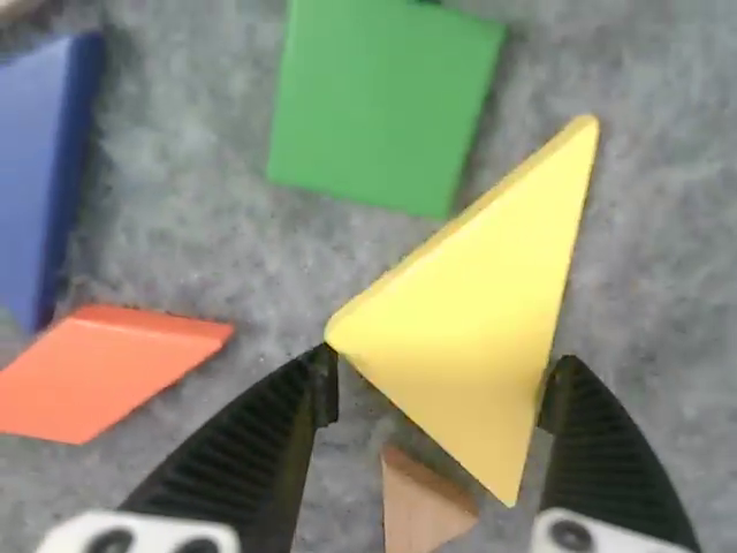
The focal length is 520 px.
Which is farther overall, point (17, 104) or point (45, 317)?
point (45, 317)

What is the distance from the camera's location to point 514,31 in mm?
95

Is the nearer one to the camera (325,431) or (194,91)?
(194,91)

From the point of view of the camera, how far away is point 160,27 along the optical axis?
9.5cm

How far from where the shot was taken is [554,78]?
99mm

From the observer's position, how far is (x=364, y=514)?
15.2 centimetres

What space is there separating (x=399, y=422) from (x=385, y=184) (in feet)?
0.22

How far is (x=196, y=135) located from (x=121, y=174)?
0.02 m

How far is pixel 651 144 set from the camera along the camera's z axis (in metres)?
0.10

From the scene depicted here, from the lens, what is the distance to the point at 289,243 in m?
0.11

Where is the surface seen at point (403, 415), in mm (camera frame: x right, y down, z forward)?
(11, 38, 136)

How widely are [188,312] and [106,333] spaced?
0.02 m

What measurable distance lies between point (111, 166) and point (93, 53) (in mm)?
22

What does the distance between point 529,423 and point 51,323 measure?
11.7 cm

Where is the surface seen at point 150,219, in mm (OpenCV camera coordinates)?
(-45, -11, 111)

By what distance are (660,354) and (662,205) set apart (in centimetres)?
3.9

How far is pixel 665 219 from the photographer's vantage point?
0.11m

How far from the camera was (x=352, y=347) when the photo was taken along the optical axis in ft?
0.39

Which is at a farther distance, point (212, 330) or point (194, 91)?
point (212, 330)

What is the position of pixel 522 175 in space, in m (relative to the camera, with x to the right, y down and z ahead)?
(0.031, -0.019, 0.103)

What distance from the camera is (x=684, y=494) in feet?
0.49
